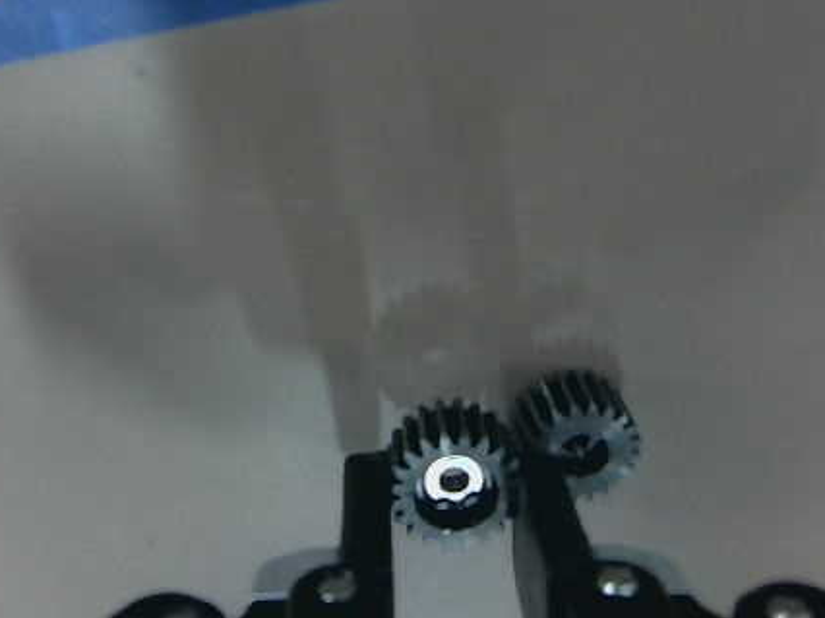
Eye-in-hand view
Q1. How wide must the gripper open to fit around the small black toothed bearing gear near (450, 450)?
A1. 2.0cm

